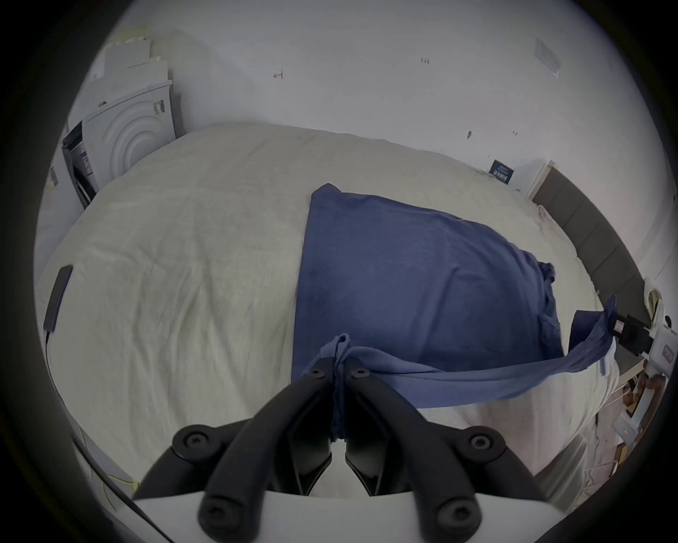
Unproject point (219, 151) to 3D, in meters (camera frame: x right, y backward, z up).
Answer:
(-0.371, -0.475, 0.373)

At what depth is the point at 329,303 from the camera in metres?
0.241

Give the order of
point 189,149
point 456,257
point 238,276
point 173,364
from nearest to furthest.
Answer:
point 173,364 → point 238,276 → point 456,257 → point 189,149

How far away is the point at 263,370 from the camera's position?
0.183 meters

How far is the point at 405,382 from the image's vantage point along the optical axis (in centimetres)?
14.6

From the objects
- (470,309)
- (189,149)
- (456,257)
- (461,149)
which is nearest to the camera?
(470,309)

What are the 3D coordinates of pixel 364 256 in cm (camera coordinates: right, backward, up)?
(3.8, -29.6, 2.4)

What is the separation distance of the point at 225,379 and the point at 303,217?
0.874ft

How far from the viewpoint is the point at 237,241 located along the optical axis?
276 mm

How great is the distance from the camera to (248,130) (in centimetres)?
65.9

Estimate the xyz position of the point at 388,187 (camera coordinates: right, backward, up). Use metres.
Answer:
(0.118, -0.449, 0.206)

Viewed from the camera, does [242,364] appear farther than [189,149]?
No

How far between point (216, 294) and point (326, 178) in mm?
342

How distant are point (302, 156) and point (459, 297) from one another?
20.36 inches

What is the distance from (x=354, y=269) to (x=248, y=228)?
0.181 meters

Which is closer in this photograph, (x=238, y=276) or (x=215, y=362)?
(x=215, y=362)

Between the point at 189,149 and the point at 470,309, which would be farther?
the point at 189,149

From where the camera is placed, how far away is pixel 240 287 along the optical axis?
0.234 metres

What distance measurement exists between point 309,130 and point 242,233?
28.25 inches

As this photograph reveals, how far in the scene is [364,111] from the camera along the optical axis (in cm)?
74.3

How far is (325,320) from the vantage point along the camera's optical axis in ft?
0.748

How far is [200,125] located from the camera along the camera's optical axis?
2.502 ft

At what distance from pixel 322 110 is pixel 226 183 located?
0.717 meters
